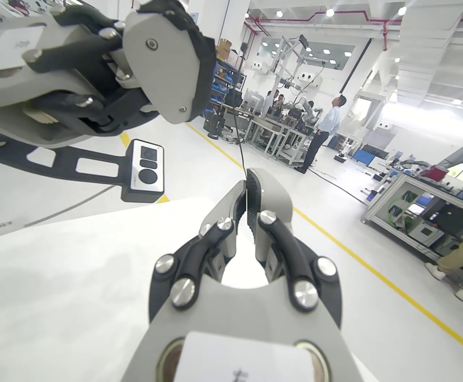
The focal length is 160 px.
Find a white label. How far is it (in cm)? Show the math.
Pixel: (209, 357)
Endpoints: (181, 356), (310, 356)
Size in pixels = 310 - 181 = 129 px
Actual size ~ 3.4 cm
Depth = focal length * actual size / size in pixels = 160 * 3.4 / 129 = 4.2 cm
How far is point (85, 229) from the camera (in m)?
0.320
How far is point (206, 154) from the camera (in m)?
2.672
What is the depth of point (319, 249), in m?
1.655
